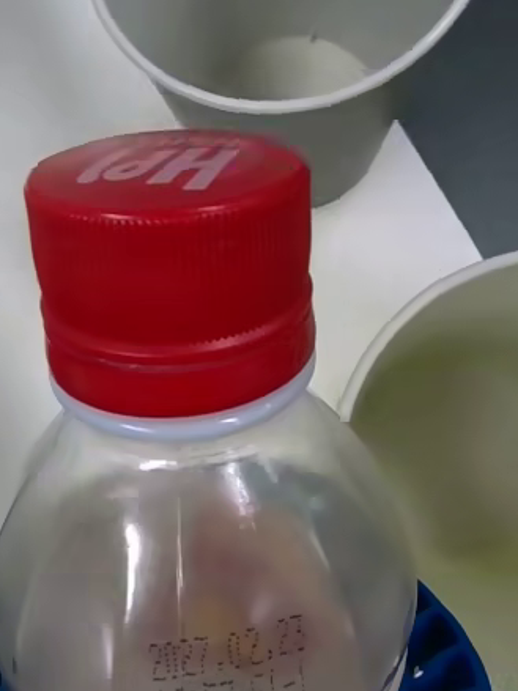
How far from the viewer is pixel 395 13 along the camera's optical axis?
459 millimetres

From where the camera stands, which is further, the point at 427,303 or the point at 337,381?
the point at 337,381

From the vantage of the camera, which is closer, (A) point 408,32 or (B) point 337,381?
(A) point 408,32

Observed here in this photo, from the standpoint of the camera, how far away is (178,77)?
47.3 cm

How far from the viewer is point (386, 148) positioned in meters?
0.547

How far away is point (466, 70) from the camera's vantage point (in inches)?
22.22

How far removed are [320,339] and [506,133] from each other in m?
0.240

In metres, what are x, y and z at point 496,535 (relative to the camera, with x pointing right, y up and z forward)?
(0.181, -0.146, 0.481)

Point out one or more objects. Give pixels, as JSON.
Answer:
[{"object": "red cap", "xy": [169, 269]}]

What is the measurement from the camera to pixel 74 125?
0.572m

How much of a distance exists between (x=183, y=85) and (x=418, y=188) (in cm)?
28.1

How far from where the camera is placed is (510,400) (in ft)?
1.629

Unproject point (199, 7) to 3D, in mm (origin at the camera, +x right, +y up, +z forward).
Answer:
(-45, 250, 464)

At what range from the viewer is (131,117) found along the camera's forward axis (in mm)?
569

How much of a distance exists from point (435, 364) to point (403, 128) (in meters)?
0.209

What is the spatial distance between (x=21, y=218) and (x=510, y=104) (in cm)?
44.7

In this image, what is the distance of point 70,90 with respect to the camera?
57.8 cm

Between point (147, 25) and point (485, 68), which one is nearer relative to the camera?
point (147, 25)
